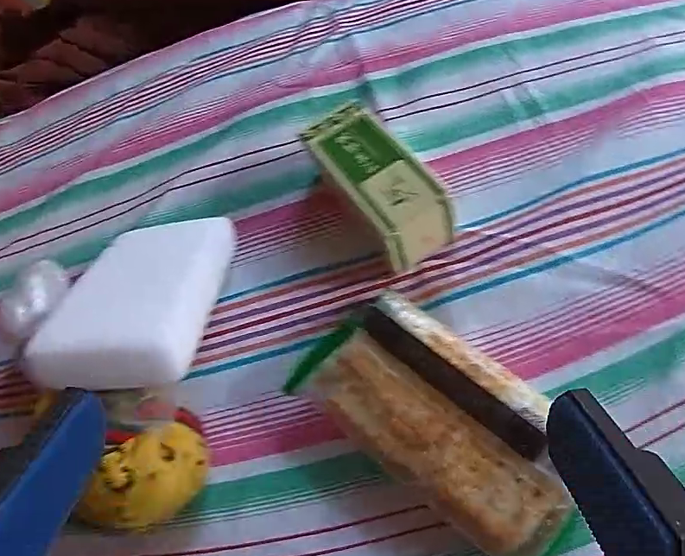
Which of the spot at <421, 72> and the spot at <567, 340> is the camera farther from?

The spot at <421, 72>

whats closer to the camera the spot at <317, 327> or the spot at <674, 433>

The spot at <674, 433>

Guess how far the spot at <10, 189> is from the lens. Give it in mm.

300 mm

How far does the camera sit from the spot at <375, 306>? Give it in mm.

190 mm

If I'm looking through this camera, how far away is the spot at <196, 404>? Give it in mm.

204 mm

